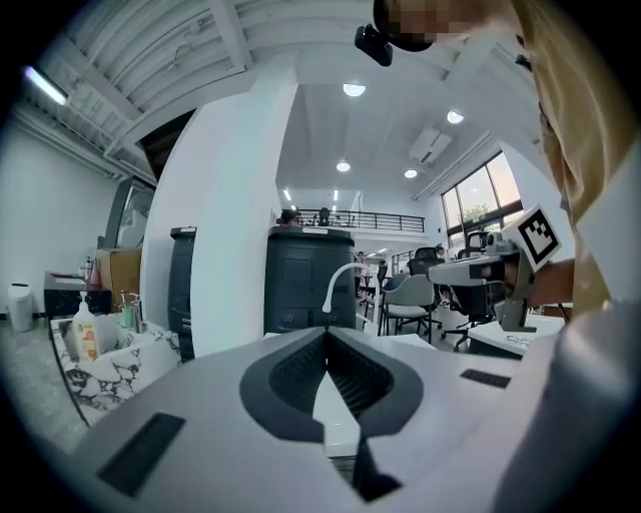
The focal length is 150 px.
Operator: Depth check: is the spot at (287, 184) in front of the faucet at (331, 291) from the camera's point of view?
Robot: No.
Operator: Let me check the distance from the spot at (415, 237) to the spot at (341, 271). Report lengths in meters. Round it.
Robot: 6.73 meters.
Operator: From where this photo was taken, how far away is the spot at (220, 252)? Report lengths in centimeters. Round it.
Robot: 47 centimeters.
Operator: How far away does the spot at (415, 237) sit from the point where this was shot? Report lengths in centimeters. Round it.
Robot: 594 centimeters.
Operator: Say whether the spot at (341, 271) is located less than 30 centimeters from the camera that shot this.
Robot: No.
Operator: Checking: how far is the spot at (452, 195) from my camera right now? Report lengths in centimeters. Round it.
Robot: 463 centimeters.
